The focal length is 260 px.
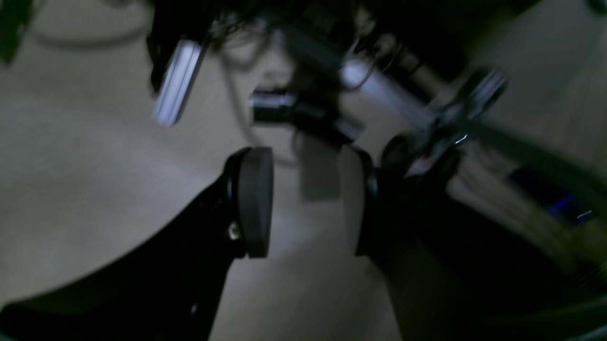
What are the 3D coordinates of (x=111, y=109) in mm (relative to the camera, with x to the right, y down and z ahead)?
(-112, -36, 150)

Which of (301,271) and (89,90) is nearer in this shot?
(89,90)

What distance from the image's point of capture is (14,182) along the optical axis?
158 millimetres

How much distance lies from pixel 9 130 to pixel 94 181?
5.1 centimetres

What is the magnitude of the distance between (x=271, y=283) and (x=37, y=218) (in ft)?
0.536

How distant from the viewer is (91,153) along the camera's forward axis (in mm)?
157

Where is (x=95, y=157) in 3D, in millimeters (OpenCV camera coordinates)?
(-128, -8, 159)

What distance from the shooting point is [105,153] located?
158 millimetres

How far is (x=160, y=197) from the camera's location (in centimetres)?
17.4

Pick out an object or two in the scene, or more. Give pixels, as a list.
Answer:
- dark cylinder (285, 107)

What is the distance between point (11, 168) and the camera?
6.13 inches

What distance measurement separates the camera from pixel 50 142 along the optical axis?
0.153 metres

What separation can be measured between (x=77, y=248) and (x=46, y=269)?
32 millimetres

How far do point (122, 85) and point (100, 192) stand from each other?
0.238ft

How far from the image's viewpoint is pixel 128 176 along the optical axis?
165mm

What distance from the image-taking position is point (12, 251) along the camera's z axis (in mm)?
179
